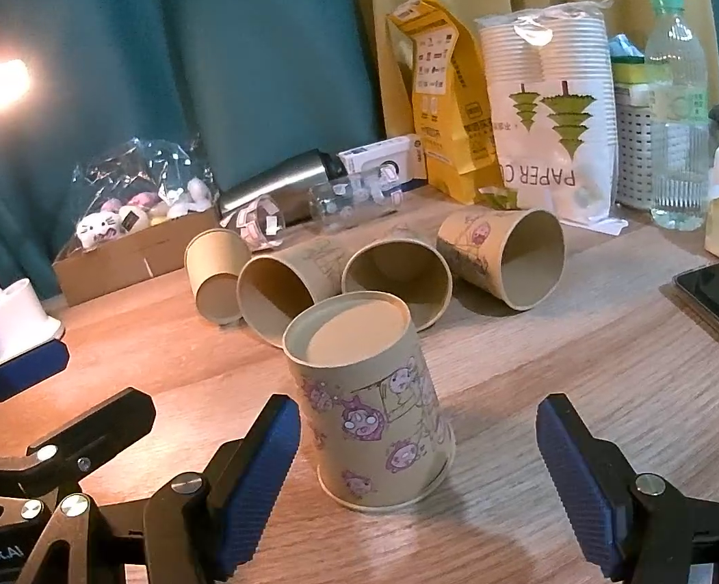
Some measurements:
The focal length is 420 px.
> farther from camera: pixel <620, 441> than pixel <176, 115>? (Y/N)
N
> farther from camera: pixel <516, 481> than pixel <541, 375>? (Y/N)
N
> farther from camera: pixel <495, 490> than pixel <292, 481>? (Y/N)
N
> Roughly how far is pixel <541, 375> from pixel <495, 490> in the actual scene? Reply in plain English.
Pixel <541, 375> and pixel <495, 490> are 0.083m apart.
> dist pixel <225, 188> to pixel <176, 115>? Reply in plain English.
The distance from pixel <225, 188> to pixel <176, 115> is 0.141m.
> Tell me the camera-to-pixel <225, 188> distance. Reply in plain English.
The distance between the lens and pixel <225, 188> is 0.579m.
